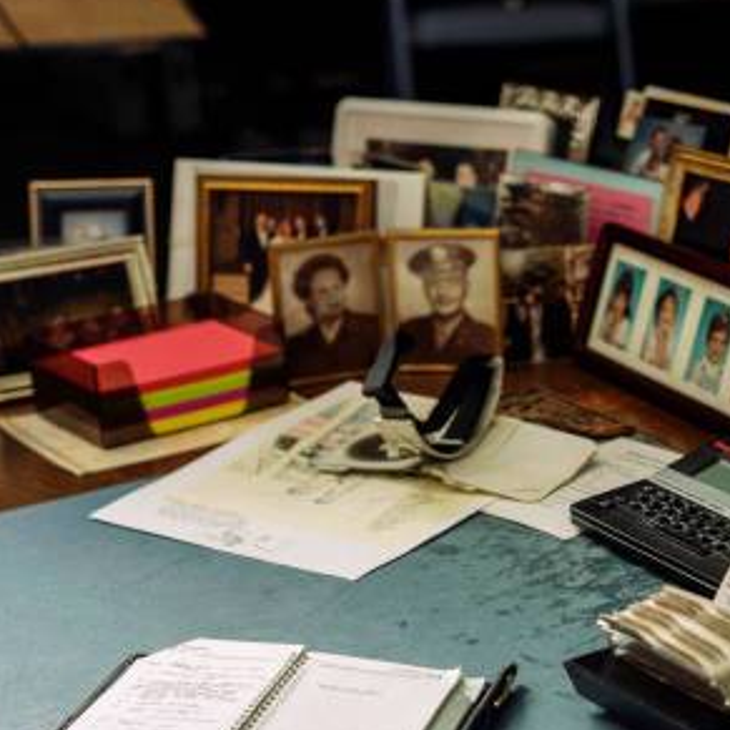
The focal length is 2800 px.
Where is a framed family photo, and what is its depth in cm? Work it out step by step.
Location: (191, 171)
Edges: (169, 216), (425, 179)
Span in pixels = √((425 − 169)² + (216 − 179)²) = 259 px
Physical span ≈ 18.1 cm
Depth = focal length × physical span ÷ span in pixels = 2800 × 18.1 ÷ 259 = 195.7 cm
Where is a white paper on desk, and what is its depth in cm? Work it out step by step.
Location: (294, 502)
Edges: (94, 513), (485, 502)
Span in pixels = √((485 − 94)² + (513 − 502)²) = 391 px
Physical span ≈ 23.7 cm
Depth = focal length × physical span ÷ span in pixels = 2800 × 23.7 ÷ 391 = 169.7 cm
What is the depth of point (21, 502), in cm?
172.8
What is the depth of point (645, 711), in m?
1.394
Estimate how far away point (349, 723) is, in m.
1.398
